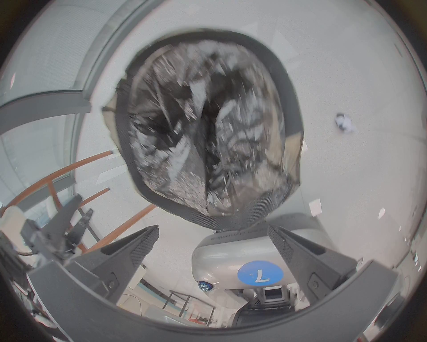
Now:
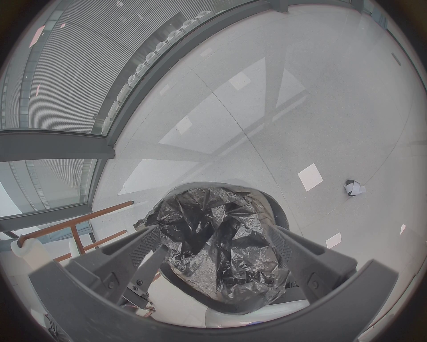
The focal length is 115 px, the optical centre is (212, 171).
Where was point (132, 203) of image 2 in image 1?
[111, 153]
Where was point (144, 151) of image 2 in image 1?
hidden
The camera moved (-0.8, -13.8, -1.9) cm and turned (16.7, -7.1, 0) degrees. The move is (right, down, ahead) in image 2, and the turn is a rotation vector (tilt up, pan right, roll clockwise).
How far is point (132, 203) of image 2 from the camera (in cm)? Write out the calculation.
Match in image 1: (111, 153)
Lens distortion: too large to triangulate
Estimated depth ≈ 62.4 cm
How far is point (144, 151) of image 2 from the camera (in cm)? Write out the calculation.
Match in image 1: hidden, so can't triangulate
Estimated depth ≈ 54.7 cm
